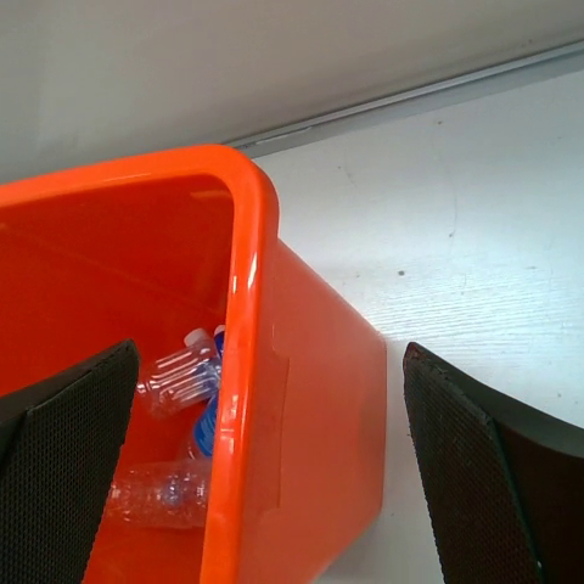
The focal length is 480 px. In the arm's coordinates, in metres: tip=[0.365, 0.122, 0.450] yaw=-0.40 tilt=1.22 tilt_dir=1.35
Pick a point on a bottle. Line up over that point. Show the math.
Bottle: pixel (158, 493)
Spot straight below the gripper: (455, 417)
Offset right in the picture ≈ -0.274 m
Offset up in the picture ≈ -0.080 m
Picture right, in the arm's axes = (cos(yaw), sin(yaw)) = (cos(-0.40), sin(-0.40)) = (0.921, -0.389)
Picture up, in the arm's axes = (-sin(yaw), cos(yaw)) = (0.389, 0.921)
Move = offset right × picture right + offset up × picture up = -0.274 × (0.921, -0.389) + (-0.080) × (0.389, 0.921) = (-0.283, 0.033) m
Target = tip + move = (0.365, 0.122) + (-0.283, 0.033) = (0.082, 0.155) m
Distance to move = √((-0.283)² + 0.033²) = 0.285 m
Lined up already (within 0.02 m)? 0.285 ≥ 0.02, so no
